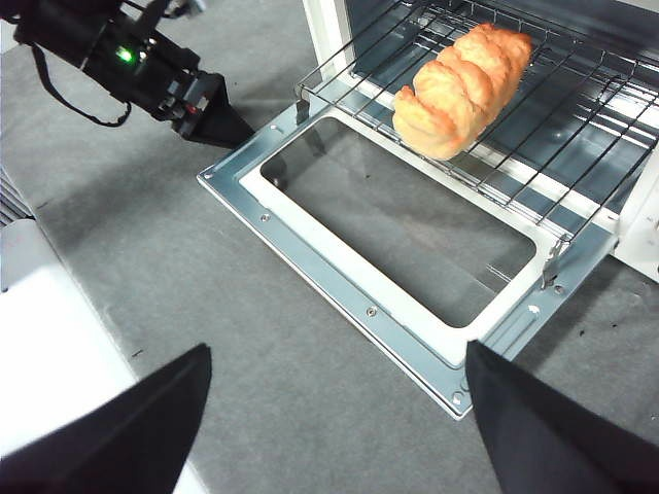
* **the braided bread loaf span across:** 55mm.
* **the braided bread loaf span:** 104mm.
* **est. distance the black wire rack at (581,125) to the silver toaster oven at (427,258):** 170mm.
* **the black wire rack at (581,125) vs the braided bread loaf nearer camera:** The braided bread loaf.
